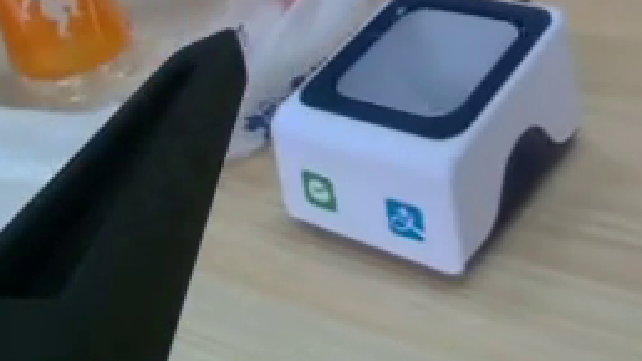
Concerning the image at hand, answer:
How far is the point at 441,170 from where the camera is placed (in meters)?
0.300

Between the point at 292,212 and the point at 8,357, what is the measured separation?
300mm

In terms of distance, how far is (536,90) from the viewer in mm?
335

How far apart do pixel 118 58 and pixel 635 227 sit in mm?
349

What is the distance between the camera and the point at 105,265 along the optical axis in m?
0.087

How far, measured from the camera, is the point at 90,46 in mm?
526

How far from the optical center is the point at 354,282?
1.152ft

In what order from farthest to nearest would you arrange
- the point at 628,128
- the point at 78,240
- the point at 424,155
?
the point at 628,128, the point at 424,155, the point at 78,240

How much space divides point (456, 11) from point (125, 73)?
25.5 cm

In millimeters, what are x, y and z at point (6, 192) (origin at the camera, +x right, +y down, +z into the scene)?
(-143, 4, 422)

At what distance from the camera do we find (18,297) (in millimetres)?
87

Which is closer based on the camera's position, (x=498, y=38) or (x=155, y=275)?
(x=155, y=275)

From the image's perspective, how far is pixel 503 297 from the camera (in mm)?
322

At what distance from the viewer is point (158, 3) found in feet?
2.052

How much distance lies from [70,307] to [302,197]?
0.936 feet

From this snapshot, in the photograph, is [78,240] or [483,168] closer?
[78,240]

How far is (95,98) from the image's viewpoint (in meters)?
0.535

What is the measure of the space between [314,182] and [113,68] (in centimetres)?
23.6

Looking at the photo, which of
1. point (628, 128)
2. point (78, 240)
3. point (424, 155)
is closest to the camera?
point (78, 240)

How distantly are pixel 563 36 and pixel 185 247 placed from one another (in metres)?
0.274

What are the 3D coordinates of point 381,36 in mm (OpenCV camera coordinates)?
(28, -66, 374)

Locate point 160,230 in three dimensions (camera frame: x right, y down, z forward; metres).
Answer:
(-0.018, 0.005, 0.100)
